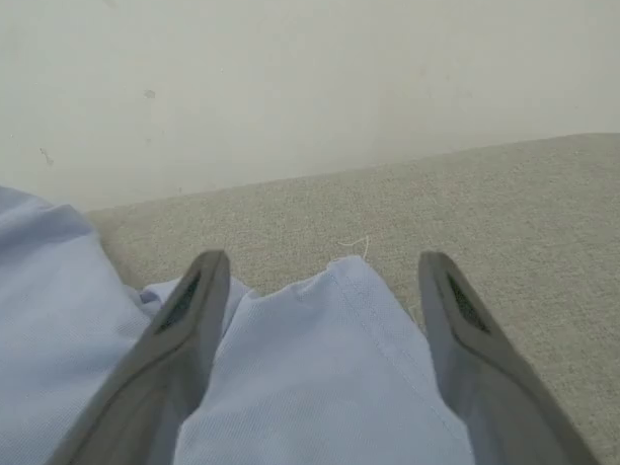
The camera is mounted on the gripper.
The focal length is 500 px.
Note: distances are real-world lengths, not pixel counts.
Euclidean the spot at pixel (198, 21)–the spot at pixel (462, 173) - 272 mm.
Euclidean the spot at pixel (508, 69)–the spot at pixel (487, 199) - 230 mm.
Euclidean the spot at pixel (364, 145)–the spot at pixel (508, 415) - 473 mm.
the spot at pixel (364, 145) depth value - 531 mm.
